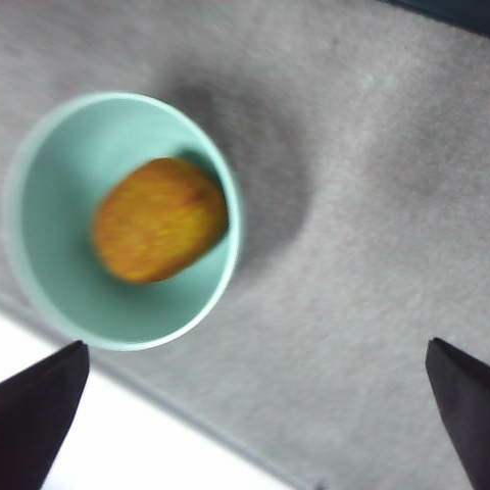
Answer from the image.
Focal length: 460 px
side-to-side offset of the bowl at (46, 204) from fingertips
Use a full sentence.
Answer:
Relative to the jaws, the side-to-side position of the bowl at (46, 204) is 11.2 centimeters left.
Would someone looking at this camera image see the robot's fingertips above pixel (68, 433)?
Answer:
Yes.
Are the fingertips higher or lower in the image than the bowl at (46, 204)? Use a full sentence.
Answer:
In the image, the fingertips appear lower than the bowl at (46, 204).
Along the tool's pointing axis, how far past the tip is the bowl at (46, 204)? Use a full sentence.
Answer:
The forward offset of the bowl at (46, 204) from the gripper's fingertips along the gripper's axis is 13.1 centimeters.
